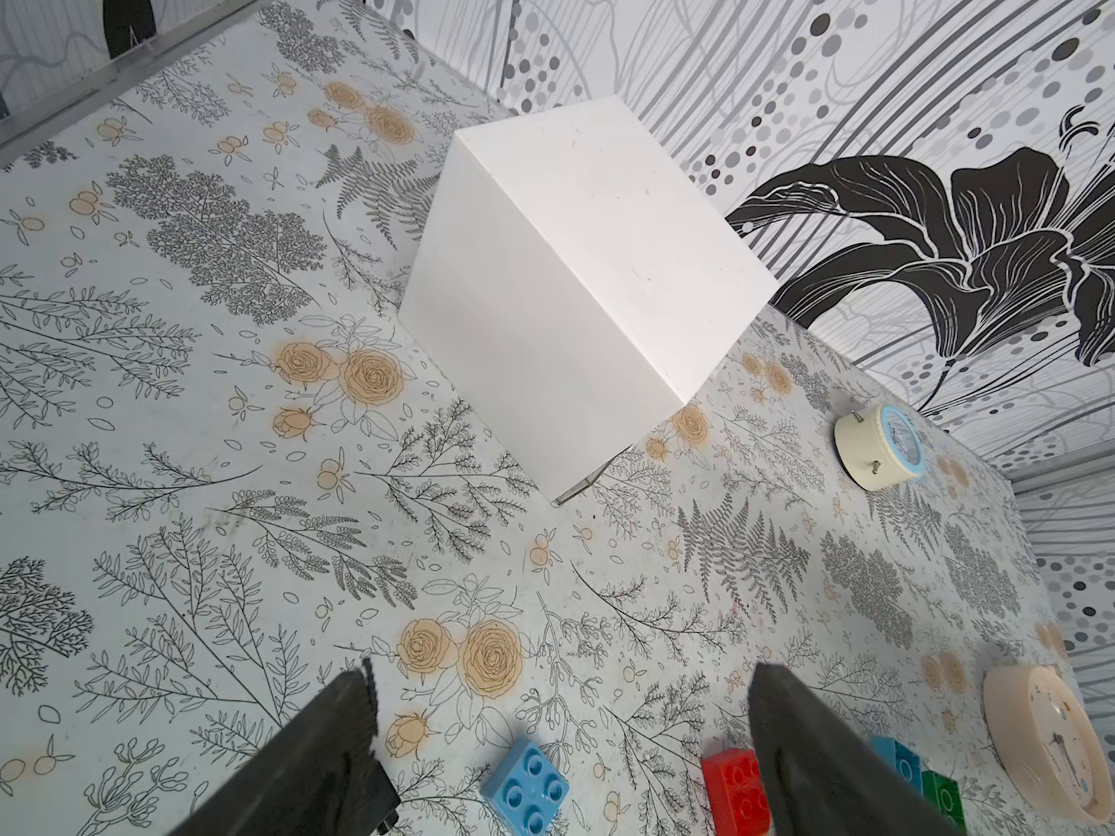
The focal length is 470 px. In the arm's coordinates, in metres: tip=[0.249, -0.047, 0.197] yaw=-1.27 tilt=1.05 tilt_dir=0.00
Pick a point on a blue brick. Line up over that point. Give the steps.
Blue brick: pixel (525, 791)
Spot straight below the gripper: (388, 698)
Gap right in the picture ~ 0.071 m
Gap up in the picture ~ -0.039 m
Picture right, in the arm's axes = (cos(yaw), sin(yaw)) = (cos(-1.27), sin(-1.27)) = (0.296, -0.955)
Picture up, in the arm's axes = (-sin(yaw), cos(yaw)) = (0.955, 0.296)
Move = gap right * picture right + gap up * picture up = 0.071 * (0.296, -0.955) + (-0.039) * (0.955, 0.296) = (-0.016, -0.079) m
Target = tip + move = (0.249, -0.047) + (-0.016, -0.079) = (0.233, -0.126) m
Distance to move = sqrt((-0.016)**2 + (-0.079)**2) = 0.081 m
Already lined up (within 0.02 m)? 0.081 >= 0.02, so no
